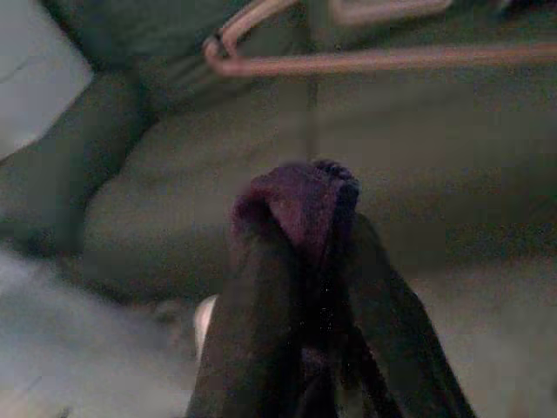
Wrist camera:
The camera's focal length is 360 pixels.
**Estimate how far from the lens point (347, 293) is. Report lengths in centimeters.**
6.1 centimeters.

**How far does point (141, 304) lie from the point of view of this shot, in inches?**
36.8 inches.

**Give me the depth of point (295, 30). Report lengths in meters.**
0.875 meters.

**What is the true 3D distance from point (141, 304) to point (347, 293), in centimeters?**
98.4 centimeters.

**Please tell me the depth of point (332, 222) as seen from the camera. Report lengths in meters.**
0.066 meters.

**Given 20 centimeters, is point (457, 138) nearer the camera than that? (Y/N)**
N.

